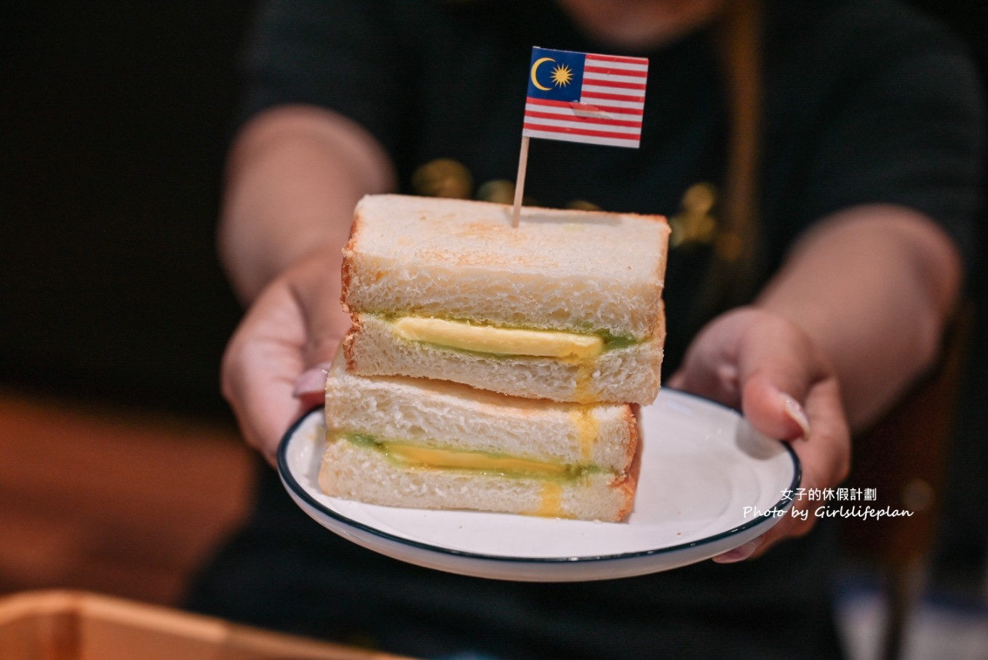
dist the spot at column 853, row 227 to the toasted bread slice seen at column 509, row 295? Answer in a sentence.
They're about 257 mm apart.
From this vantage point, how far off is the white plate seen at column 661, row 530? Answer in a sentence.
That's 439 mm.
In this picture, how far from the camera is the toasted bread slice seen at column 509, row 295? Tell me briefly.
About 438 mm.
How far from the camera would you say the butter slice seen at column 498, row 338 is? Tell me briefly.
Roughly 440 mm.
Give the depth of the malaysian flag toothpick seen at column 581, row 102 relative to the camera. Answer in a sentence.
The depth is 422 mm.
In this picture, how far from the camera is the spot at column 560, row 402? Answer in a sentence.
I'd say 453 mm.
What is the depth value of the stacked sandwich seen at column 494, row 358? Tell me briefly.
Looks like 445 mm.
